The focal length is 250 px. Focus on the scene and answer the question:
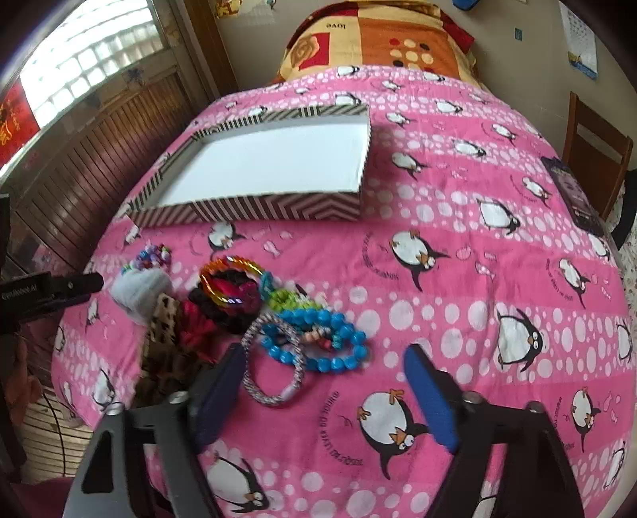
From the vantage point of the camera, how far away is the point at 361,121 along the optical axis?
1.048ft

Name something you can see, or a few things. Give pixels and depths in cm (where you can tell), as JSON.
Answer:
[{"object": "blue bead bracelet", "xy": [324, 364]}, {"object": "orange bead bracelet", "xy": [229, 279]}, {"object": "braided band", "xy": [273, 363]}, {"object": "wooden chair", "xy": [597, 155]}, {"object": "orange pillow", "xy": [378, 40]}, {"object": "pale blue fluffy scrunchie", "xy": [139, 288], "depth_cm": 17.2}]

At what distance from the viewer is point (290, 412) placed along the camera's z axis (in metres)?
0.15

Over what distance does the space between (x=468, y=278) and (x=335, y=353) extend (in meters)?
0.12

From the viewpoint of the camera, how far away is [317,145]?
307 mm

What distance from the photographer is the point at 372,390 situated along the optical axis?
15.0 centimetres

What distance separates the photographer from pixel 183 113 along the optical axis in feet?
1.85

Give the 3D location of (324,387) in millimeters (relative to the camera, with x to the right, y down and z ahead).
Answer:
(2, 71, 156)

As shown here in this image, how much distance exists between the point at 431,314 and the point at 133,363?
279 mm

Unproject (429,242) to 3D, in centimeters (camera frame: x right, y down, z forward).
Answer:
(9.6, -3.6, 20.1)

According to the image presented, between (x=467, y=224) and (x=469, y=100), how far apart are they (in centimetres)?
36.9

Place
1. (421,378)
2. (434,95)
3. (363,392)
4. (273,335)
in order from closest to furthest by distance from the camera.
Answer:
(421,378) < (363,392) < (273,335) < (434,95)

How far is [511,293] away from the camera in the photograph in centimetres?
16.3

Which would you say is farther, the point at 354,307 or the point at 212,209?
the point at 212,209

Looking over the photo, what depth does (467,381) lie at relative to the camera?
0.14 metres

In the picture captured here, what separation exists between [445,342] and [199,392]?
0.16 meters

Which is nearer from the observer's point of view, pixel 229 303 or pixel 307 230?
pixel 229 303

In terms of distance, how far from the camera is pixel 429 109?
1.074 feet
